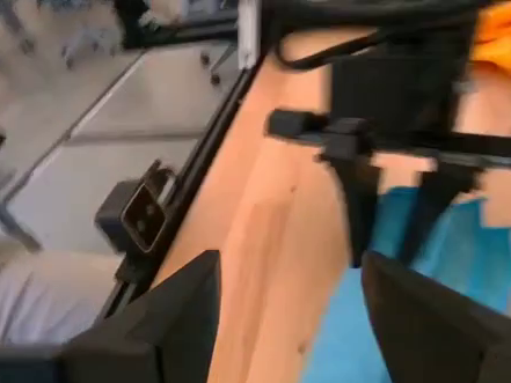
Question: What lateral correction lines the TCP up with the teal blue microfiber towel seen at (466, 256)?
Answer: 5.1 inches to the right

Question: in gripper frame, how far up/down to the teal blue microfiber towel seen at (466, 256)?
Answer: 2.4 inches down

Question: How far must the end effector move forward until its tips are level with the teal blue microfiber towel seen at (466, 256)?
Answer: 4.9 inches

